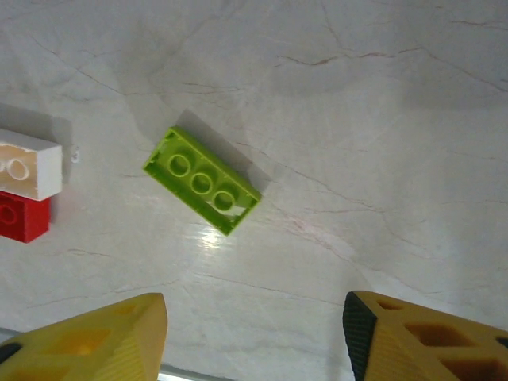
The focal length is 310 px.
Which direction, left or right, is a sideways-moving arm going if it passes over the red lego seen at [24, 216] before the lime green lego seen at [189, 171]? right
If a marble started at the red lego seen at [24, 216] and rolled straight toward the right edge of the photo, would it cross the photo's centre line? yes
